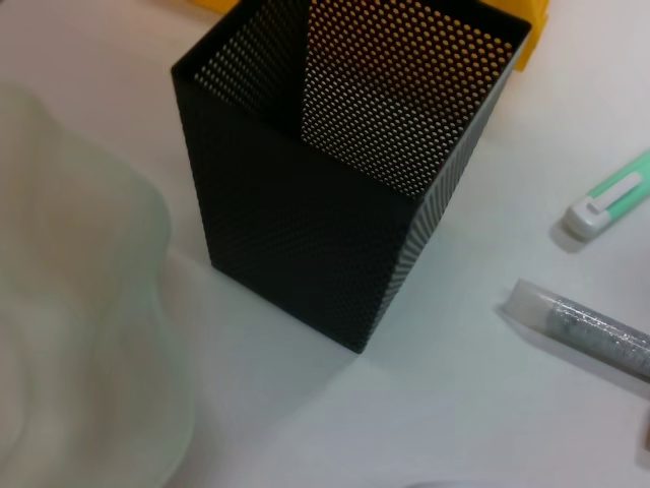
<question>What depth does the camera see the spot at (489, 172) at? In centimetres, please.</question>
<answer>Close to 28.3 cm.</answer>
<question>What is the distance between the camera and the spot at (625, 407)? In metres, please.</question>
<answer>0.235 m.</answer>
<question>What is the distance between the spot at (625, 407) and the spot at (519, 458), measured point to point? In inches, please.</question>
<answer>It's about 1.9 in.</answer>
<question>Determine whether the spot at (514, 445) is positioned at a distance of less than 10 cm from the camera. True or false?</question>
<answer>False.</answer>
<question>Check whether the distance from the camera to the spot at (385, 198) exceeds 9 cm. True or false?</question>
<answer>True.</answer>
